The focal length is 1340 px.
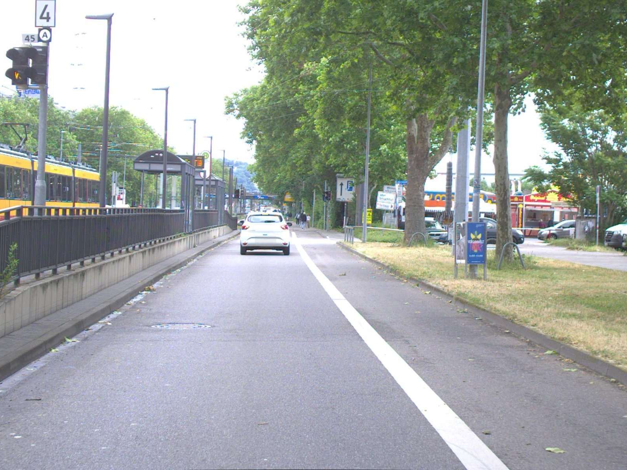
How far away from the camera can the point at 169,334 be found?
1697 centimetres

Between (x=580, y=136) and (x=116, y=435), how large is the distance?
69.6 meters

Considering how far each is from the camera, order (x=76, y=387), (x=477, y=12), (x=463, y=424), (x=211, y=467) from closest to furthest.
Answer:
(x=211, y=467) → (x=463, y=424) → (x=76, y=387) → (x=477, y=12)

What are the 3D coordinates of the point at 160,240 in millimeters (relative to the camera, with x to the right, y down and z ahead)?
(-3835, 144, 33665)

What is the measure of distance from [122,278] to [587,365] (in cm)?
1235

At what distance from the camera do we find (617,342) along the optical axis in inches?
586

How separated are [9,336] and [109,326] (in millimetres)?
4039

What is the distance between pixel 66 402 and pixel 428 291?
16.4 metres

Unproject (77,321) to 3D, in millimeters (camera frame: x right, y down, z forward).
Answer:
(-2981, 1084, 16868)

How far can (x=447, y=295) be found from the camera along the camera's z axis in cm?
2517

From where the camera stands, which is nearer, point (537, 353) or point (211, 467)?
point (211, 467)

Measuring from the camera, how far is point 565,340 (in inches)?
595

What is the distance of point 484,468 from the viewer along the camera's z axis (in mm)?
8131

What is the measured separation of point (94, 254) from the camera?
21529 millimetres

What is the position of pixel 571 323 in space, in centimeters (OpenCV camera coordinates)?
(333, 113, 1743)

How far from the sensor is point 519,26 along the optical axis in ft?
118

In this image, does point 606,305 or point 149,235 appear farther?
point 149,235

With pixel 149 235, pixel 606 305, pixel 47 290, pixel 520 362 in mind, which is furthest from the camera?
pixel 149 235

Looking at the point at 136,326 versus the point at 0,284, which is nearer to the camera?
the point at 0,284

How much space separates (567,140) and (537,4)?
40.6 meters

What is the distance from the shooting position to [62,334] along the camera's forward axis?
15.3 metres

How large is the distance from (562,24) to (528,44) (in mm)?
5847

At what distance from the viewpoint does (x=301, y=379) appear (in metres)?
12.4
